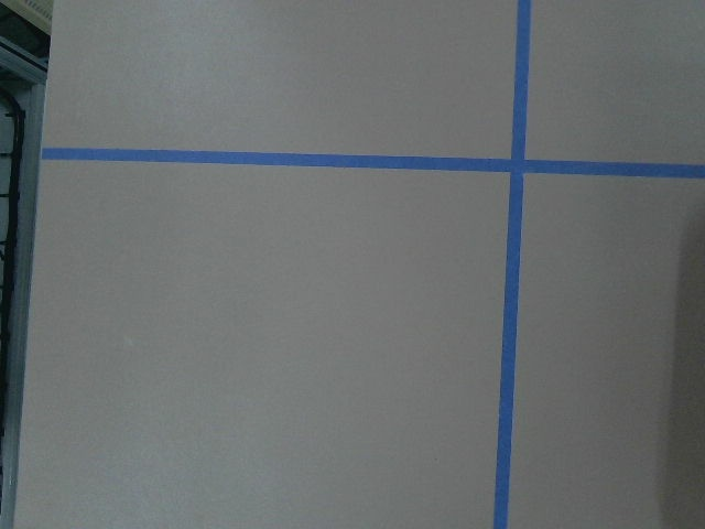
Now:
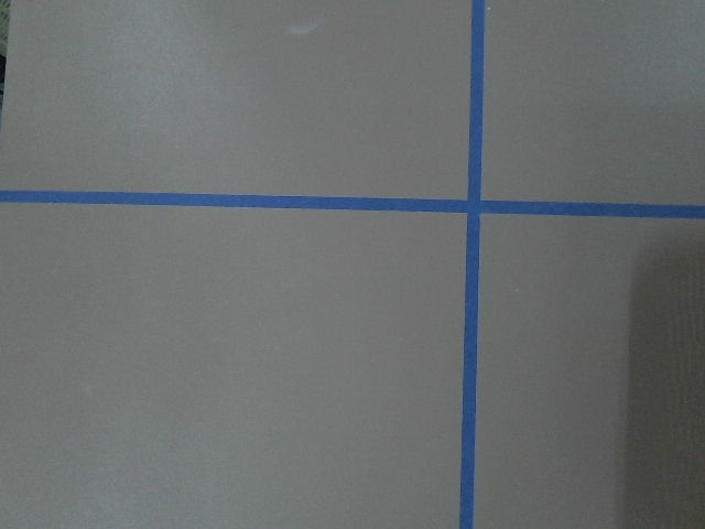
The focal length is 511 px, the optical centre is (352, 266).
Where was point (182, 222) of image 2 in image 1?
[223, 180]
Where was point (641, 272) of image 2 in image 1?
[690, 235]
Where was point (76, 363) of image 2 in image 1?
[119, 317]
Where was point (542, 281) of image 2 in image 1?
[586, 243]
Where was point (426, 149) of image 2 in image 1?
[469, 107]
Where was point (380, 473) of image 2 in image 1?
[416, 431]
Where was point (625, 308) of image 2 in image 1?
[671, 271]
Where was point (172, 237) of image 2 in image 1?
[213, 195]
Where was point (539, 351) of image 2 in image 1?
[580, 313]
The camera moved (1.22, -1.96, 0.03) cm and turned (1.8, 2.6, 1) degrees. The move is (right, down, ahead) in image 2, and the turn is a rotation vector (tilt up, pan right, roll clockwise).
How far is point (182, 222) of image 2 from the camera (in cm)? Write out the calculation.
In image 1: (223, 180)
Lens distortion: small
Corrected for the turn = (223, 180) rotated by (-1.8, -2.6, -1) degrees = (197, 198)
Shift in y = 198 − 222 = -24 px
Pixels from centre = 198 − 266 = -68 px
Depth = (focal length × move down − pixels from centre × move ahead) ÷ shift = (511 × (-1.96) − (-68) × 0.03) ÷ (-24) = (-1001.56 − (-2.04)) ÷ (-24) = -999.52 ÷ (-24) = 41.6 cm
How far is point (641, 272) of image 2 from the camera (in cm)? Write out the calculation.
In image 1: (690, 235)
Lens distortion: small
Corrected for the turn = (690, 235) rotated by (-1.8, -2.6, -1) degrees = (657, 246)
Shift in y = 246 − 272 = -26 px
Pixels from centre = 246 − 266 = -20 px
Depth = (focal length × move down − pixels from centre × move ahead) ÷ shift = (511 × (-1.96) − (-20) × 0.03) ÷ (-26) = (-1001.56 − (-0.6)) ÷ (-26) = -1000.96 ÷ (-26) = 38.5 cm
